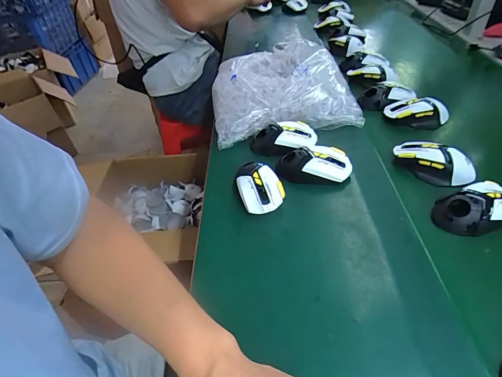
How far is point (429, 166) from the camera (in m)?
0.483
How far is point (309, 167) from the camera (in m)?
0.492
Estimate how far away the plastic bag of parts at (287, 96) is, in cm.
69.6
